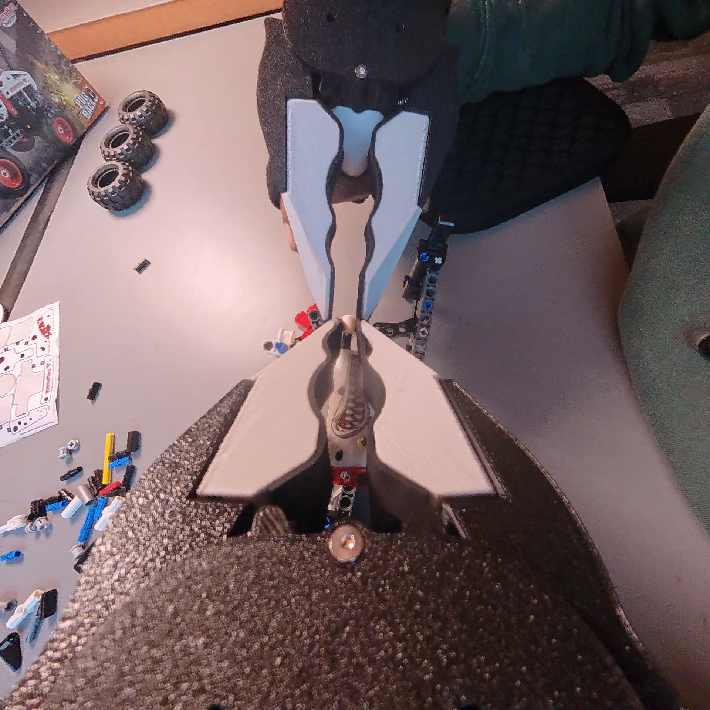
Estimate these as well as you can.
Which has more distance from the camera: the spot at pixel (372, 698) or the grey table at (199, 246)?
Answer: The grey table at (199, 246) is the more distant one.
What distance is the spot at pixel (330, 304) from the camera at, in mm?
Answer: It's roughly 153 millimetres from the lens.
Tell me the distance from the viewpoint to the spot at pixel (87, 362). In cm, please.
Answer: I'd say 28.1 centimetres.
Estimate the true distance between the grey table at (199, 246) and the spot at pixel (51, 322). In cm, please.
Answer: Approximately 17.0 centimetres.
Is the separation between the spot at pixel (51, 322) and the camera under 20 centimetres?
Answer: nope
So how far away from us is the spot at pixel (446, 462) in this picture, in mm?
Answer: It's 71 millimetres away.
